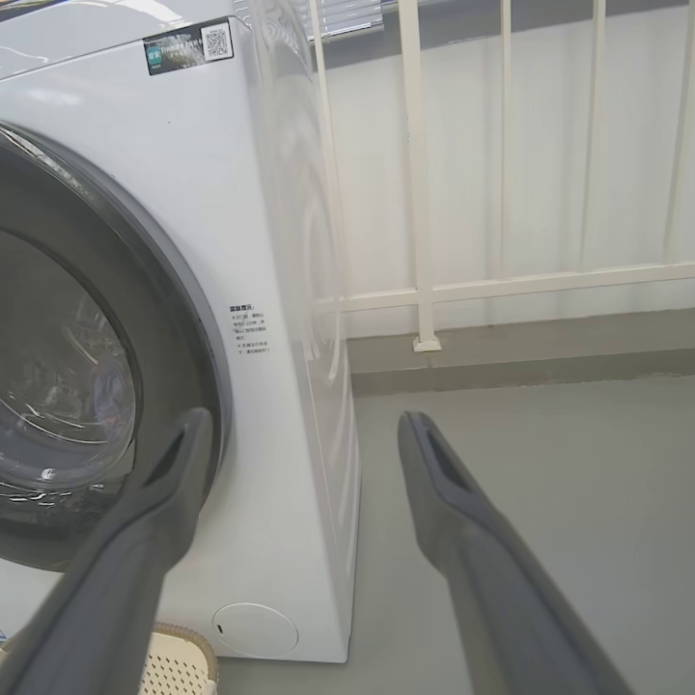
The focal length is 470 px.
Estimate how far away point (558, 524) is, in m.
0.72
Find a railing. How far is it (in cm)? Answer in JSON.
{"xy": [422, 295], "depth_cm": 114.4}
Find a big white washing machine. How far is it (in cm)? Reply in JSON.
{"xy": [14, 177], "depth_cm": 35.6}
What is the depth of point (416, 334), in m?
1.23
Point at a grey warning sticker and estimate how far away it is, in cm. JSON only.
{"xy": [190, 46], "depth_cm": 33.2}
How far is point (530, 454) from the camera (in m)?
0.89
